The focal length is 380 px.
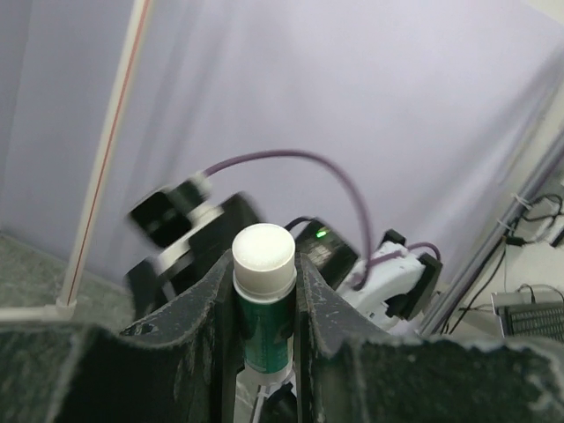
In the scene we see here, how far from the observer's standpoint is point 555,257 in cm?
95.8

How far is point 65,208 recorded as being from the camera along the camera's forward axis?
2.851 ft

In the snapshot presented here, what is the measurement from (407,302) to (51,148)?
2.577 feet

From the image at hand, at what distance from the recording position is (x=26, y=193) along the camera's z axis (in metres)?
0.867

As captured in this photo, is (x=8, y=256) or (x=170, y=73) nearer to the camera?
(x=170, y=73)

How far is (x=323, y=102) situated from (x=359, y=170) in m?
0.159

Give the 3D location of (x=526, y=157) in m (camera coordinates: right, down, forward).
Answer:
(0.509, -0.113, 0.780)

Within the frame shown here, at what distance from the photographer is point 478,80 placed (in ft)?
2.418

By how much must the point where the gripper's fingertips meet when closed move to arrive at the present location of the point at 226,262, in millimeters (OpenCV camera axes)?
(-14, -2, -23)

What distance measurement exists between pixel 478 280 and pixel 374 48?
513 millimetres

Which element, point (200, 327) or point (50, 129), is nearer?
point (200, 327)

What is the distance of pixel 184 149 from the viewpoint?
80.1 cm

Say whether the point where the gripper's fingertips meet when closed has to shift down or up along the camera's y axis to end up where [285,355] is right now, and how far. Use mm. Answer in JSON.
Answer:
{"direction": "down", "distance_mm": 33}

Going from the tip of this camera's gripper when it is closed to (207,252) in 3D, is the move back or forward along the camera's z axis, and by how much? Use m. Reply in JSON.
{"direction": "forward", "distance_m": 0.123}

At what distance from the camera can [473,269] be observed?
769 millimetres

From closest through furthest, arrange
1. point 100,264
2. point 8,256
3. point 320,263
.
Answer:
point 320,263, point 8,256, point 100,264

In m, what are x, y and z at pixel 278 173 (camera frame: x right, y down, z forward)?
(-0.008, -0.081, 0.808)

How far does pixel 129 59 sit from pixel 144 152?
1.007 feet

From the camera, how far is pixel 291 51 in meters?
0.734

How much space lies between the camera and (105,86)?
77.1 cm

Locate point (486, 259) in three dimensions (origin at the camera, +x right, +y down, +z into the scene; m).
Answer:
(0.409, 0.096, 0.753)

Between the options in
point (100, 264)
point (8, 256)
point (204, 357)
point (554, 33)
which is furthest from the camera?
point (100, 264)

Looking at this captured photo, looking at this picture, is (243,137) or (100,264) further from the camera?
(100,264)

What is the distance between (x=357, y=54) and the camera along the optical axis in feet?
2.398

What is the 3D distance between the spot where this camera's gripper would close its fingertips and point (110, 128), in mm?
505

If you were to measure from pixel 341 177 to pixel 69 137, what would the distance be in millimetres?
586

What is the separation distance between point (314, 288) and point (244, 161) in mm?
717
